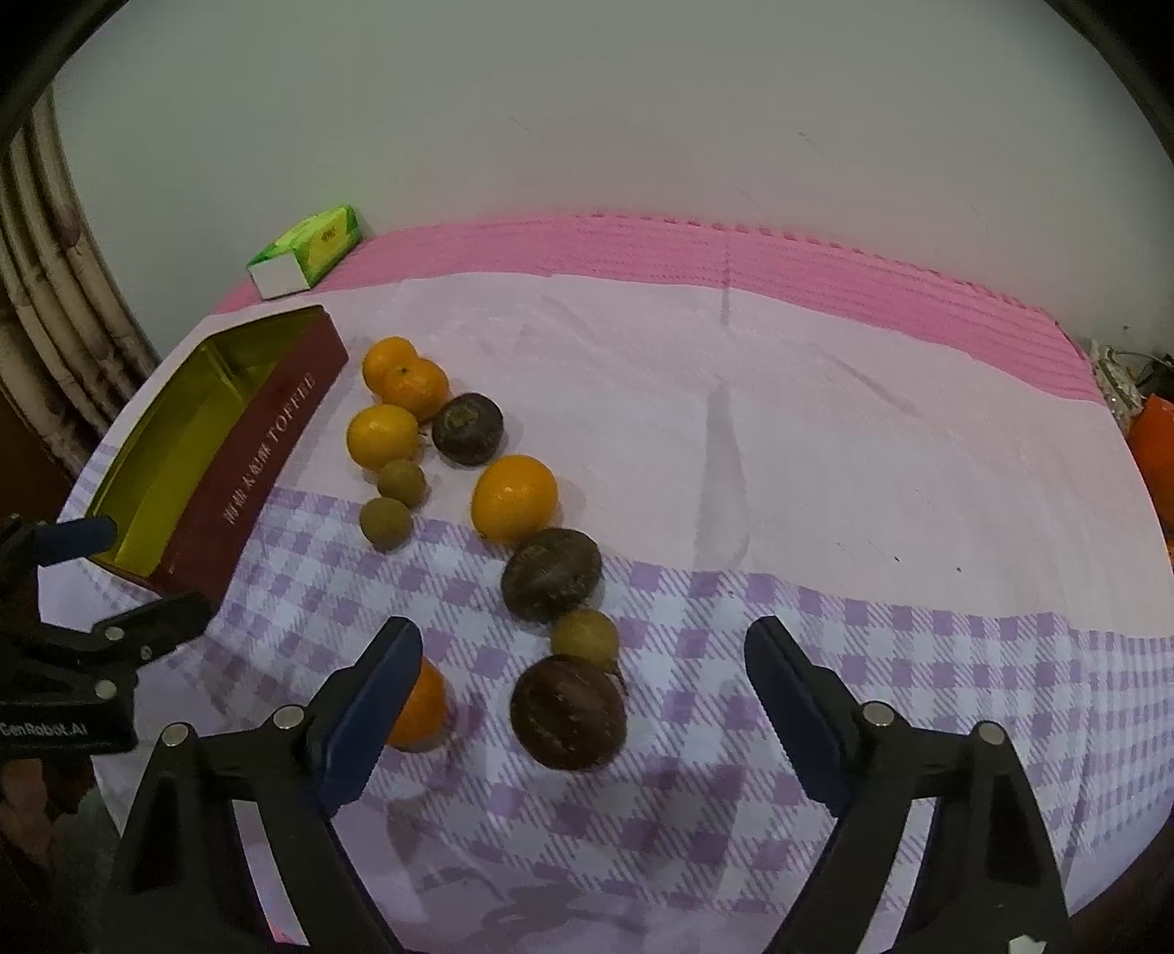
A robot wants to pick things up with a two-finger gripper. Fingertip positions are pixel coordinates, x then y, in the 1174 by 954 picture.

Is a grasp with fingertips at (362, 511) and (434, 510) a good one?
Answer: Yes

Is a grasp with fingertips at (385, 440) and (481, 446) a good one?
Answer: No

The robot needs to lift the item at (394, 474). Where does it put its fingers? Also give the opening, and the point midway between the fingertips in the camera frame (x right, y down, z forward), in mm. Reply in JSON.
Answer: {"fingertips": [[345, 509], [459, 509]], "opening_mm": 65, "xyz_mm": [-90, 5, 207]}

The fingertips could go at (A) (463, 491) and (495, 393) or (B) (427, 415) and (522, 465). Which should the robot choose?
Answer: A

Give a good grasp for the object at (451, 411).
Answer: [[454, 494], [484, 390]]

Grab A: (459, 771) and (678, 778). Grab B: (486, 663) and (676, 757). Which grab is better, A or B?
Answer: B

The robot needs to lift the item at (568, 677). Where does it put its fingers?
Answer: [[467, 703], [679, 714]]

